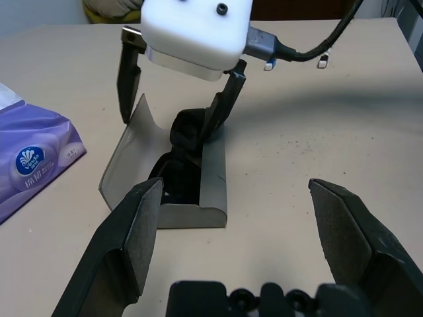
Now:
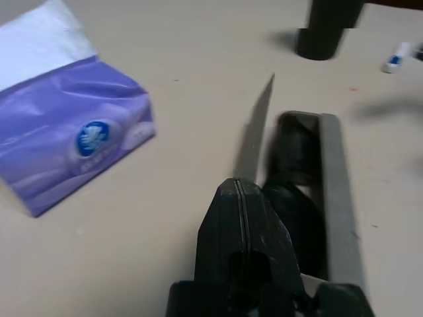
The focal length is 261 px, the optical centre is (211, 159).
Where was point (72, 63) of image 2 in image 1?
[2, 109]
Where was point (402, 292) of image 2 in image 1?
[260, 206]
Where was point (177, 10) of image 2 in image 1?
[102, 53]
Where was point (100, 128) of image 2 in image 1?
[33, 151]
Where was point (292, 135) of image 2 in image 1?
[184, 125]
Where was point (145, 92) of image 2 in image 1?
[68, 120]
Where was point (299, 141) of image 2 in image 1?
[189, 129]
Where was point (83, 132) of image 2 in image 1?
[21, 156]
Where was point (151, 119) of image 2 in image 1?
[79, 140]
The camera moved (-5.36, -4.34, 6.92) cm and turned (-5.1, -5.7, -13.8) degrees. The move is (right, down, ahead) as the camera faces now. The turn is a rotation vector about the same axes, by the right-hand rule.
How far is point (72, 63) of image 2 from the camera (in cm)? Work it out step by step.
Same point in image 1: (2, 109)
Lens distortion: small
Corrected for the turn = (2, 109) rotated by (5.1, 5.7, 13.8) degrees = (56, 45)
Shift in y = 45 - 63 = -18 px
Pixels from centre = 45 - 159 = -114 px
Depth = (focal length * move down - pixels from centre * move ahead) / shift = (261 * (-4.34) - (-114) * 6.92) / (-18) = (-1132.74 - (-788.88)) / (-18) = -343.86 / (-18) = 19.1 cm
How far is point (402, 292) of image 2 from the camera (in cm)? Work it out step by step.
Same point in image 1: (260, 206)
Lens distortion: small
Corrected for the turn = (260, 206) rotated by (5.1, 5.7, 13.8) degrees = (276, 197)
Shift in x = 276 - 402 = -126 px
Pixels from centre = 276 - 211 = 65 px
Depth = (focal length * move right - pixels from centre * move ahead) / shift = (261 * (-5.36) - 65 * 6.92) / (-126) = (-1398.96 - 449.8) / (-126) = -1848.76 / (-126) = 14.7 cm
